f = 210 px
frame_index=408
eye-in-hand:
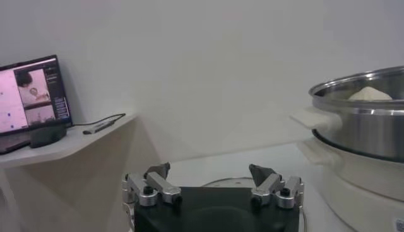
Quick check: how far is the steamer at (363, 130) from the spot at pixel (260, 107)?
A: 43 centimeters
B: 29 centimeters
A
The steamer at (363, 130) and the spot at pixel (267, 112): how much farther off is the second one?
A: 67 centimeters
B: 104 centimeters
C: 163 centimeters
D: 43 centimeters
D
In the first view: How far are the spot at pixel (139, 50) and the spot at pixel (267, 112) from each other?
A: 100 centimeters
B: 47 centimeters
B
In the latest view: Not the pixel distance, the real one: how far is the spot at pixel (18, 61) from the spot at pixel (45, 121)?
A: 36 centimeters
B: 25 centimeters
B
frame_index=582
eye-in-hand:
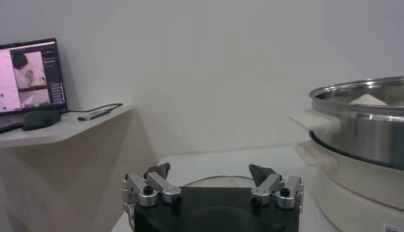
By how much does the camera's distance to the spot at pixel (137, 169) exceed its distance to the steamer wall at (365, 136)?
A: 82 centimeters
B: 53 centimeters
B
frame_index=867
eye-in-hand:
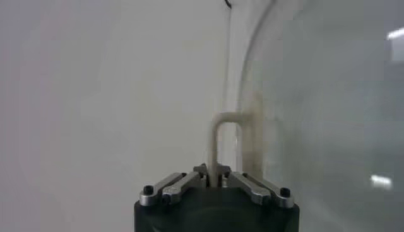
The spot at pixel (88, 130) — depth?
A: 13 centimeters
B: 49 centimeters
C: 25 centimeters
B
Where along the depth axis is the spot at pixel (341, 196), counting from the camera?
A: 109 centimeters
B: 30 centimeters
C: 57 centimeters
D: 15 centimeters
D
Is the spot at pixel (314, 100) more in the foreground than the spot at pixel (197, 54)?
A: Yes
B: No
A
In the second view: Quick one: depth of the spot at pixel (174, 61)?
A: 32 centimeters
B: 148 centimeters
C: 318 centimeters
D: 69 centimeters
D
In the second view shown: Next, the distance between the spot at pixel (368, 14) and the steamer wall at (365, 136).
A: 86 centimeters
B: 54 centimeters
B
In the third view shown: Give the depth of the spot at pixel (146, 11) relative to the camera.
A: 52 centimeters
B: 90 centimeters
A
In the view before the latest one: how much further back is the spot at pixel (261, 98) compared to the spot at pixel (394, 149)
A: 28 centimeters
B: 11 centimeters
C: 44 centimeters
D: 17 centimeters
C
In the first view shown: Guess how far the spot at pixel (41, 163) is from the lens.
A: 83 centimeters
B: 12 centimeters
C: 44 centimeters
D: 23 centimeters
A
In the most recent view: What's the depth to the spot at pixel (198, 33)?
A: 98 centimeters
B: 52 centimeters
B
